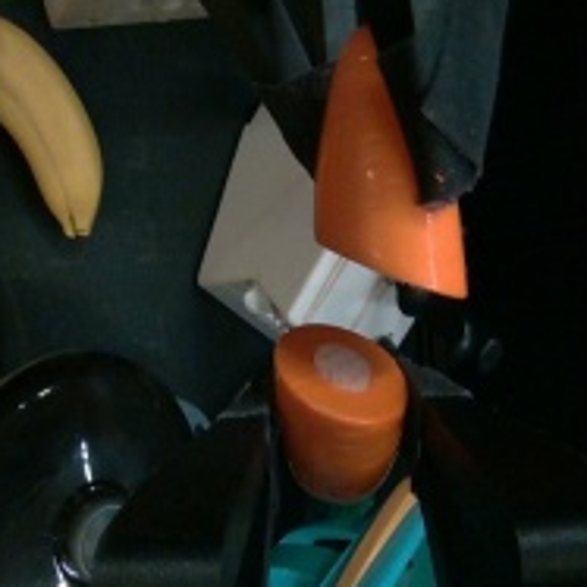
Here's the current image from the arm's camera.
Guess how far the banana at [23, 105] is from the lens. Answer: 23.8 centimetres.
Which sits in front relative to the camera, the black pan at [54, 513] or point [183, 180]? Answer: The black pan at [54, 513].
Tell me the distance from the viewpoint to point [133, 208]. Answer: 30.7 centimetres.
